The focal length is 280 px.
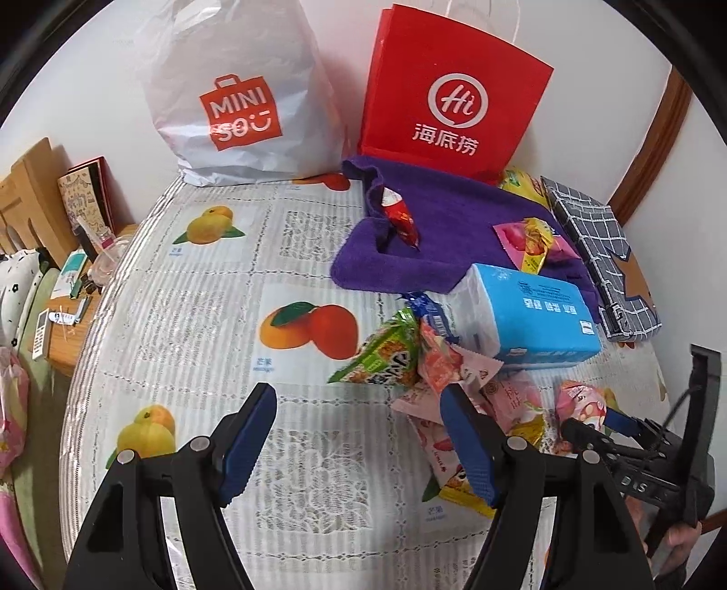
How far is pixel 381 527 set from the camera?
15.2 cm

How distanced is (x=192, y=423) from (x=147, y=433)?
43 mm

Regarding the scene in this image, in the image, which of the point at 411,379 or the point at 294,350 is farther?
the point at 294,350

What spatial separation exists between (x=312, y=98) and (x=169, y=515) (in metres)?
0.418

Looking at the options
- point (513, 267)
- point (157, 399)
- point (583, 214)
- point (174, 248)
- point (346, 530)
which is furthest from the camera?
point (583, 214)

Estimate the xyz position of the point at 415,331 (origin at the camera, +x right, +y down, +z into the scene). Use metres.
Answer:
(0.040, 0.011, 0.194)

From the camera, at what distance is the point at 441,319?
23.6cm

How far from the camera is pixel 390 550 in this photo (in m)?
0.143

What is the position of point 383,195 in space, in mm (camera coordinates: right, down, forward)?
(26, -131, 283)

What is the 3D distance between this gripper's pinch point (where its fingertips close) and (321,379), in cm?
8.5

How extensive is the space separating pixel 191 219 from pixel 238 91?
6.45 inches

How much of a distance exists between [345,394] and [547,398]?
8.11 inches

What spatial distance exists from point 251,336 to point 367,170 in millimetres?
239

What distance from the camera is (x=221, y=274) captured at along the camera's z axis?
0.246 metres

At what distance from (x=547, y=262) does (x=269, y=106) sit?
1.397 feet

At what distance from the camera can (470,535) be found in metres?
0.151

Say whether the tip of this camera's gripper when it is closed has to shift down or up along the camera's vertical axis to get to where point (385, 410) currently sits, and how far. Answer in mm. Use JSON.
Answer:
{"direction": "down", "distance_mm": 38}

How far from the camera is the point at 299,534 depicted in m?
0.142

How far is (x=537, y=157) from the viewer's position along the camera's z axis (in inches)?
16.86

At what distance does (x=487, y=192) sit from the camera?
0.379 meters

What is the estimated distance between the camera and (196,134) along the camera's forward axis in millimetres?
249

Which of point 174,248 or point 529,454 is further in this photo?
point 174,248

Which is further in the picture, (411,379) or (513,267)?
(513,267)

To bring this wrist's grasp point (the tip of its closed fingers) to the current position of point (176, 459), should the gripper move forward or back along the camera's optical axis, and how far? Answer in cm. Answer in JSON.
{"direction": "back", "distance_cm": 6.9}

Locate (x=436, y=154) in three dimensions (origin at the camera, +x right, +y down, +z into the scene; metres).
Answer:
(0.113, -0.233, 0.346)

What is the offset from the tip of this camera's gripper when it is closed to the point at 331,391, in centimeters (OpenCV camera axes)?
(-2.1, 2.3, 7.5)

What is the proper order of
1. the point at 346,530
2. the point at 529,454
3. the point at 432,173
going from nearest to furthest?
1. the point at 529,454
2. the point at 346,530
3. the point at 432,173
